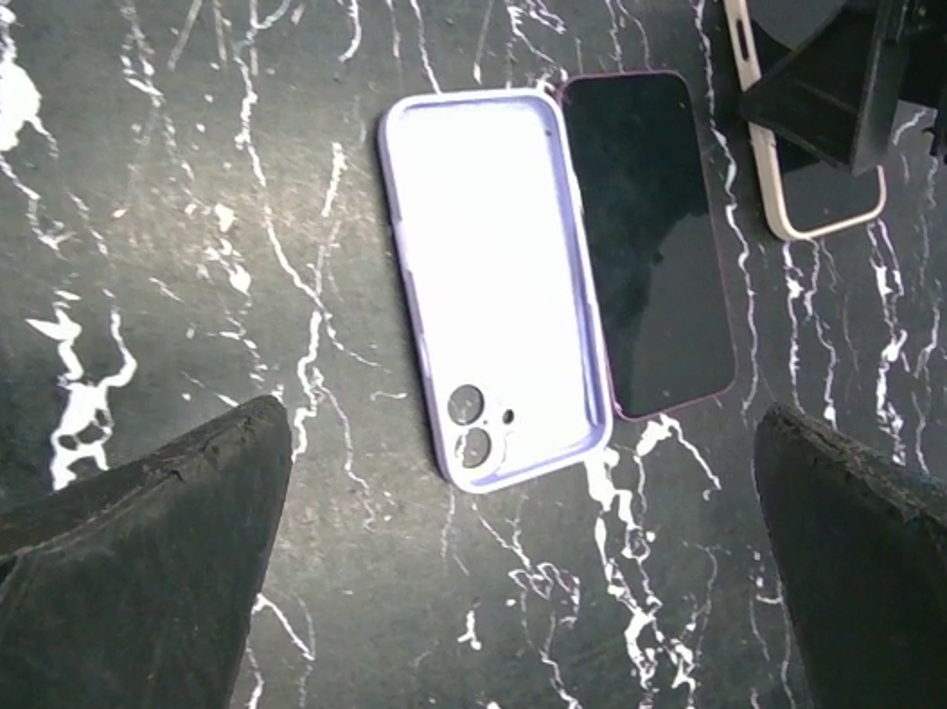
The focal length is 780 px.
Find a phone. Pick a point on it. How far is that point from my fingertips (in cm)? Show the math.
Where the fingertips would meet: at (519, 416), depth ≈ 14.9 cm
Phone: at (628, 110), depth ≈ 33.1 cm
Forward = object depth - fingertip depth = 33.1 - 14.9 = 18.2 cm
Right of the fingertips ≈ 4.3 cm
Down from the fingertips ≈ -10.8 cm
Straight-line distance = √(forward² + right² + down²) = √(18.2² + 4.3² + (-10.8)²) = 21.6 cm
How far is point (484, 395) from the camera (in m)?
0.31
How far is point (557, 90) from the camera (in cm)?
31.6
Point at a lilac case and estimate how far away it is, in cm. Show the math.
Position in the image: (486, 212)
Edge pixels: (464, 91), (531, 477)
Size in the image = √((531 - 464)² + (477 - 91)²) = 392 px
Actual size ≈ 15.4 cm
Depth = focal length × actual size / size in the image = 780 × 15.4 / 392 = 30.6 cm
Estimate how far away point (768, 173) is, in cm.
36.5
